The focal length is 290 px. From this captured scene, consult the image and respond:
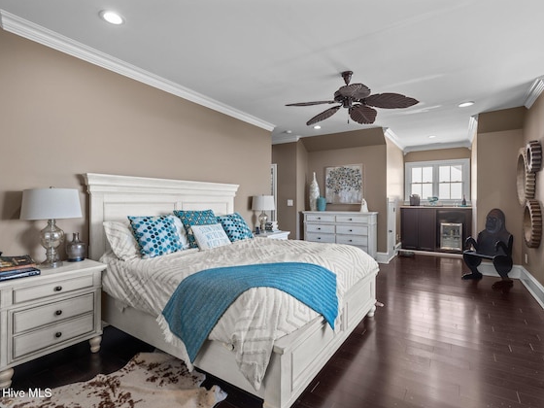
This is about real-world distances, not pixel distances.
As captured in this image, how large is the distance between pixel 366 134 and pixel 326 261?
4.07 m

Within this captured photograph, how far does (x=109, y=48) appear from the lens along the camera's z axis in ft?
8.81

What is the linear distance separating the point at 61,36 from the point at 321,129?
420 centimetres

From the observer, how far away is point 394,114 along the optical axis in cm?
464

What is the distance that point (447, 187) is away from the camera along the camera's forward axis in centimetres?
711

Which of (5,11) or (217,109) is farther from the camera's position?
(217,109)

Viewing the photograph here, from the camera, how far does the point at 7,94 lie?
230 centimetres

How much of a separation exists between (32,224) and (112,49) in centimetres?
171

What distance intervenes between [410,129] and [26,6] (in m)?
5.70

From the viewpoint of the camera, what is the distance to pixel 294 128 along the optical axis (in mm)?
5578

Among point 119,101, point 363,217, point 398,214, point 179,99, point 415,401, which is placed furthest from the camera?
point 398,214

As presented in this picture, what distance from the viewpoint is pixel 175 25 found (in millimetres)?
2338

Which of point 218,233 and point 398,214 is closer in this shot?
point 218,233

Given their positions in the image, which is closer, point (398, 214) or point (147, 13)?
point (147, 13)

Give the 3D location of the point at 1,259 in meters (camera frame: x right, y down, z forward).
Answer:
(-1.92, 0.40, 2.07)

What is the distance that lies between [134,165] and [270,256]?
1817mm

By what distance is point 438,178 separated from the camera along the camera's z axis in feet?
23.6

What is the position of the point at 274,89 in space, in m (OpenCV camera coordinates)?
(0.03, -1.43, 3.64)

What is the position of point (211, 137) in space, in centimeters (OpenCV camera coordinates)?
(-85, -93, 407)

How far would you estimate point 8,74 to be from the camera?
7.55ft

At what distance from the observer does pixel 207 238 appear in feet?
9.92

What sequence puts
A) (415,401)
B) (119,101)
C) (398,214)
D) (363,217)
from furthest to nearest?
1. (398,214)
2. (363,217)
3. (119,101)
4. (415,401)

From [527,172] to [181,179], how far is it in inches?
179
